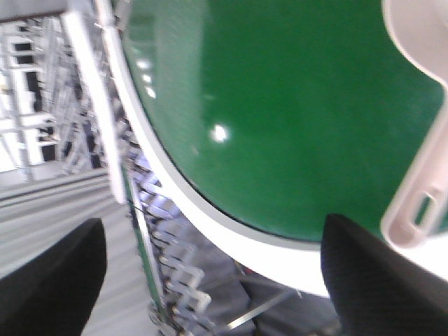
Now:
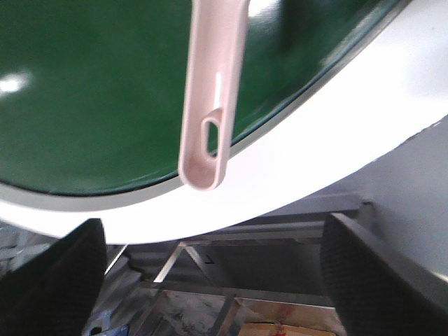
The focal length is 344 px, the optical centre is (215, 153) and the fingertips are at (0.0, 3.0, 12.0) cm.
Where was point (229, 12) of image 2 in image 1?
out of view
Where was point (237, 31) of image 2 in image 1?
out of view
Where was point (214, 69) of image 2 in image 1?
[444, 161]
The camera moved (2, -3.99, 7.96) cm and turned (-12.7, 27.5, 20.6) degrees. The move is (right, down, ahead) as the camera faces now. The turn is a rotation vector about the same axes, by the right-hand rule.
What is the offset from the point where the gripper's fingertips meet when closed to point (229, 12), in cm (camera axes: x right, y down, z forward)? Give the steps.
Same point in image 1: out of view, so can't triangulate
Depth by eye ≈ 18.8 cm
Right of the camera = (x − centre x) × depth ÷ focal length = (229 − 215) × 18.8 ÷ 344 = 0.8 cm
Down from the camera = (y − centre y) × depth ÷ focal length = (12 − 153) × 18.8 ÷ 344 = -7.7 cm
Offset = (right, down, depth) − fingertips = (0.8, -7.7, 18.8) − (0.0, 3.0, 12.0) = (0.8, -10.7, 6.8) cm
Is that point where the fingertips would close? no
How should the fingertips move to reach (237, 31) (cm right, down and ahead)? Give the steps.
Same point in image 1: out of view, so can't triangulate
Depth by eye ≈ 18.7 cm
Right of the camera = (x − centre x) × depth ÷ focal length = (237 − 215) × 18.7 ÷ 344 = 1.2 cm
Down from the camera = (y − centre y) × depth ÷ focal length = (31 − 153) × 18.7 ÷ 344 = -6.6 cm
Offset = (right, down, depth) − fingertips = (1.2, -6.6, 18.7) − (0.0, 3.0, 12.0) = (1.2, -9.6, 6.7) cm
Is that point where the fingertips would close? no
